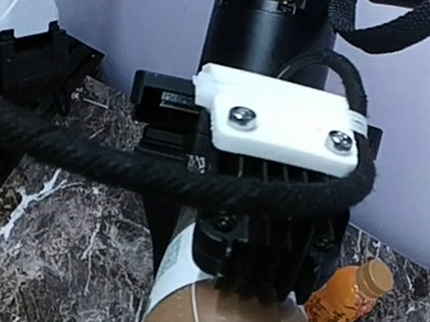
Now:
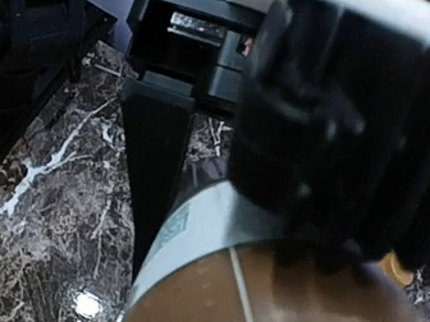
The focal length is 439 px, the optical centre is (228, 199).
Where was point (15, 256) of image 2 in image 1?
[12, 275]
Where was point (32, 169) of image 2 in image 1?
[26, 196]
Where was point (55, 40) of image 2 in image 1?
[39, 77]
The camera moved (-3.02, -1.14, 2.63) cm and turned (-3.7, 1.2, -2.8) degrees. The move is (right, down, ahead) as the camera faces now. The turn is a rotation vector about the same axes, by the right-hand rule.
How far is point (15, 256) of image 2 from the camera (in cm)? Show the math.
In image 1: (12, 275)
Lens distortion: too large to triangulate
Depth by eye ≈ 33.9 cm
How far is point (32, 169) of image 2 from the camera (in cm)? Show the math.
In image 1: (26, 196)
Lens distortion: too large to triangulate
Depth by eye ≈ 38.5 cm
